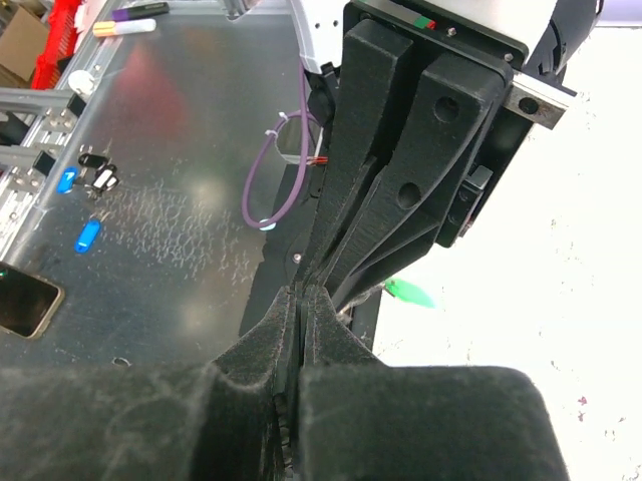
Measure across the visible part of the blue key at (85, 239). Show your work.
Real size ≈ 5.1 cm
Edges: (78, 253), (96, 220)
Size in pixels = √((96 - 78)² + (253 - 220)²) = 38 px
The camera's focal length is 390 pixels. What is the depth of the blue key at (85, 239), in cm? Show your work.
Distance = focal length × real size / size in pixels = 390 × 5.1 / 38 = 52.3 cm
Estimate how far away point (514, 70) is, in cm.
11.7
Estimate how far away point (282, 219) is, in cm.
51.1
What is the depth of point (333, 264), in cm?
15.6
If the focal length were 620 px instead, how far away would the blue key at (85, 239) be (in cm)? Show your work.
Distance = focal length × real size / size in pixels = 620 × 5.1 / 38 = 83.2 cm
